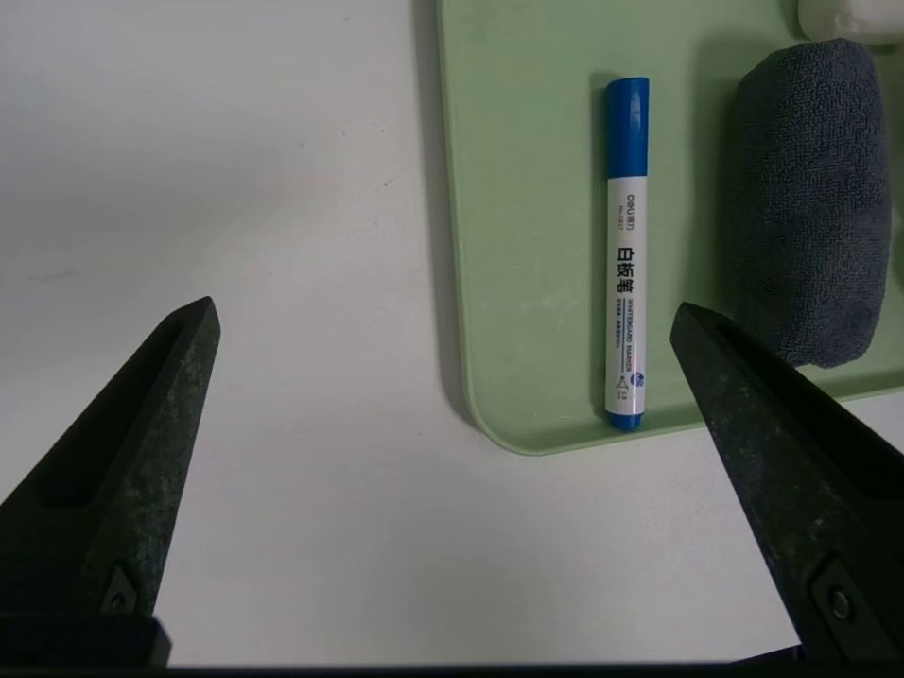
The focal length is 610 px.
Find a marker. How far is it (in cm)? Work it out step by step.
Location: (631, 88)
Edges: (626, 430), (627, 78)
Apparent span = sqrt((627 - 626)**2 + (430 - 78)**2) = 352 px
Physical span ~ 14.3 cm
Depth = focal length * physical span / apparent span = 610 * 14.3 / 352 = 24.8 cm
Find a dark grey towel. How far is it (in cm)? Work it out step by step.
Location: (808, 175)
Edges: (806, 43), (806, 363)
Apparent span = 363 - 43 = 320 px
Physical span ~ 12.1 cm
Depth = focal length * physical span / apparent span = 610 * 12.1 / 320 = 23.1 cm
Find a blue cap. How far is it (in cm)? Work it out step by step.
Location: (627, 140)
Edges: (627, 78), (627, 176)
Apparent span = 176 - 78 = 98 px
Physical span ~ 3.7 cm
Depth = focal length * physical span / apparent span = 610 * 3.7 / 98 = 23.0 cm
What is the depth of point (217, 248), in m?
0.229
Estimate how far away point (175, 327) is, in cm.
11.1
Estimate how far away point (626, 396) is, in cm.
25.8
